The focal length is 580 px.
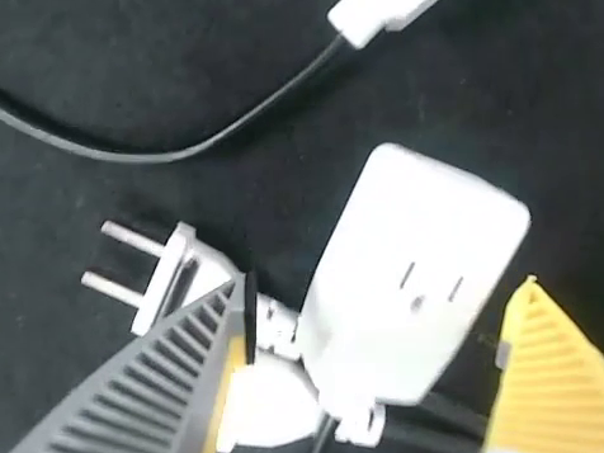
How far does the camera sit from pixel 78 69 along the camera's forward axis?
124mm

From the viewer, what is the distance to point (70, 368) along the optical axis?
0.448 ft

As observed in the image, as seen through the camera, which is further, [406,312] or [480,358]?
[480,358]

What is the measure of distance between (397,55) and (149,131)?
0.057 meters

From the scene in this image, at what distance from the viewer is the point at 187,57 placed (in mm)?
124

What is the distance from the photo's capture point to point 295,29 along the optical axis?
0.402 feet

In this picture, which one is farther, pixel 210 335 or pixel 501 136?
pixel 501 136

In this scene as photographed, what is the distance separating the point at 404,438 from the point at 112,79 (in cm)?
10.6

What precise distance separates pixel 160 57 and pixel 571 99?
8.9 centimetres

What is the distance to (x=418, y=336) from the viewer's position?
112mm

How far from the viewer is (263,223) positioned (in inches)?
5.13

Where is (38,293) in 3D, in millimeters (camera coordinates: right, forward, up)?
(-61, 133, -16)

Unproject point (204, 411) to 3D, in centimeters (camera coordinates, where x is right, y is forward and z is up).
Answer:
(-1.6, 9.4, -3.0)

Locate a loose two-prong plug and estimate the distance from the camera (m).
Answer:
[161, 274], 0.119 m

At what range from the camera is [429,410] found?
137 mm

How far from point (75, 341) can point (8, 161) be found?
4.4 cm

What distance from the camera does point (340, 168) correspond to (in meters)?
0.128

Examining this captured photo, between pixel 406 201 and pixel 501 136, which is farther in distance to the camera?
pixel 501 136
